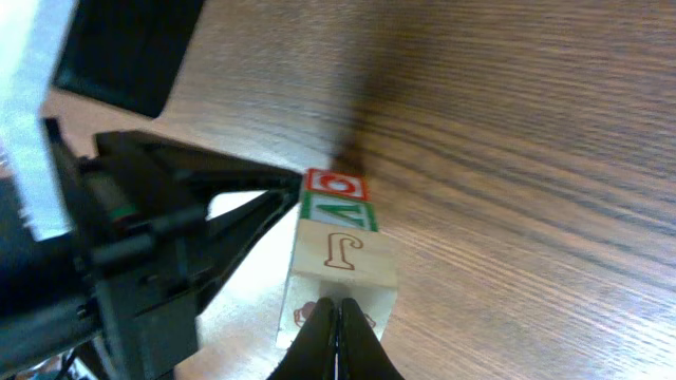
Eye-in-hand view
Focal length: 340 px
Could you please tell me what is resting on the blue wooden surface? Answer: The wooden surface is brown; blocks are on it.
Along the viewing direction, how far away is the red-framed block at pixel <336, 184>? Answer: approximately 15.8 cm
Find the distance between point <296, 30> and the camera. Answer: approximately 18.0 cm
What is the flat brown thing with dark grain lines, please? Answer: A wooden surface, likely a tabletop.
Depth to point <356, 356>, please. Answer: approximately 6.2 cm
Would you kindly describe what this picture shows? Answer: A black gripper is reaching toward a short row of lettered blocks on a brown wood-grain surface.
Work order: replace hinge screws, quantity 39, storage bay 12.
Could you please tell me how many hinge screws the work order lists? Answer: 39 hinge screws.
